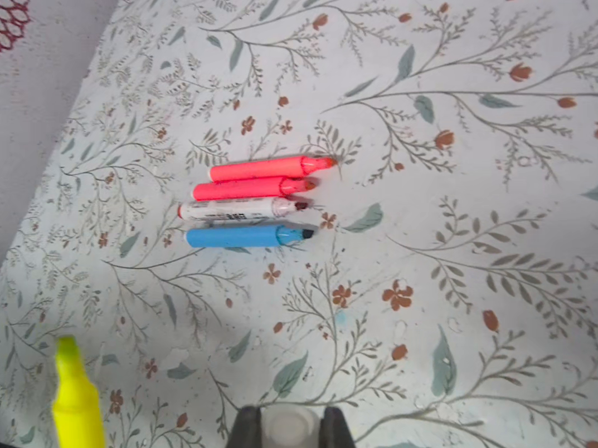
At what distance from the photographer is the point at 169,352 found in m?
0.300

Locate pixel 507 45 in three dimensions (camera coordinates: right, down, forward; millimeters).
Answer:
(127, -102, 227)

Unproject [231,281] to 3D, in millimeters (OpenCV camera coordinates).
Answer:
(-53, 42, 289)

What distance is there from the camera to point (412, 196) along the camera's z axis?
231mm

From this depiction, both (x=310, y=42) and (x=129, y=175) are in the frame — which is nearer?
(x=310, y=42)

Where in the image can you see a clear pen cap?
(286, 447)

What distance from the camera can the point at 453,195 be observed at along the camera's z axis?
0.714ft

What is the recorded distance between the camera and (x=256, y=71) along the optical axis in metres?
0.350

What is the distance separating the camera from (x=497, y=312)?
0.621ft

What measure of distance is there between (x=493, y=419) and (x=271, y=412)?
0.454 feet

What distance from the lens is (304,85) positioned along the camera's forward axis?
311 mm

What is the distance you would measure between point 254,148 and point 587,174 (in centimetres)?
22.8

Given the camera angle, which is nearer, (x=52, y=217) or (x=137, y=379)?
(x=137, y=379)

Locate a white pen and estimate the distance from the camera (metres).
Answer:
[234,210], 0.289 metres

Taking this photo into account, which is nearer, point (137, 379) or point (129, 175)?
point (137, 379)

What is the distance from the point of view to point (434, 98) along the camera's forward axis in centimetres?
24.3

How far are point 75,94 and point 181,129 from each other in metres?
0.385

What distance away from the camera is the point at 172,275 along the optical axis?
32.6 cm
